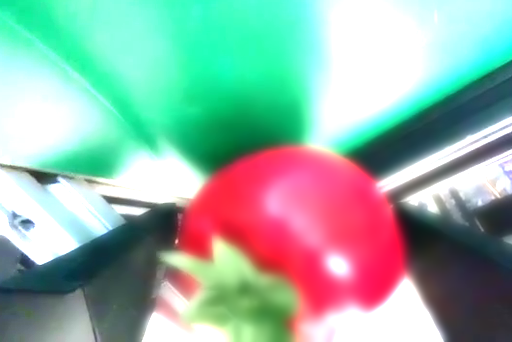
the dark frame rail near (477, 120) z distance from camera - 121 millimeters
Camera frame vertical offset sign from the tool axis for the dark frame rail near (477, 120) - up
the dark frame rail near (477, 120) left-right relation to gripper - right
